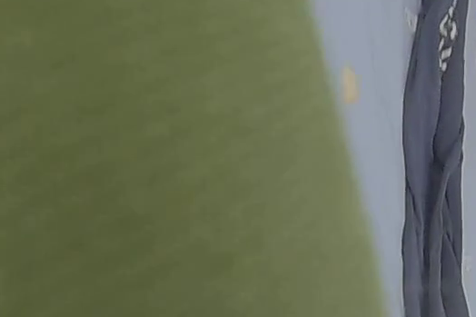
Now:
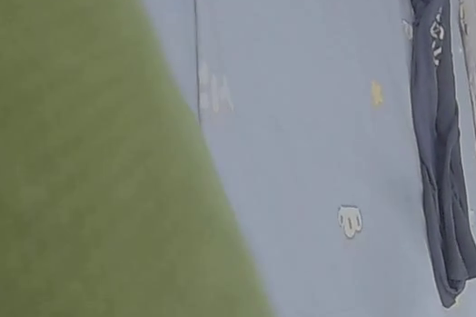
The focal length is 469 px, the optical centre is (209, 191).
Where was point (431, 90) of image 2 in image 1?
[432, 97]
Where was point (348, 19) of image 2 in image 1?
out of view
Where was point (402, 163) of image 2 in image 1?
[379, 185]
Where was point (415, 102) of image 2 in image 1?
[409, 109]
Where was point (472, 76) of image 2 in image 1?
out of view
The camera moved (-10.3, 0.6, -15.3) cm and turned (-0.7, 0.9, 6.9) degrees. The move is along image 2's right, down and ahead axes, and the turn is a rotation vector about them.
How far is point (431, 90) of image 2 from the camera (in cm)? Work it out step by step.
Match in image 1: (432, 97)
Lens distortion: too large to triangulate
Depth: about 72.2 cm
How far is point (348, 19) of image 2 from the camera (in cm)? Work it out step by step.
Match in image 1: out of view, so can't triangulate
Depth: about 54.0 cm
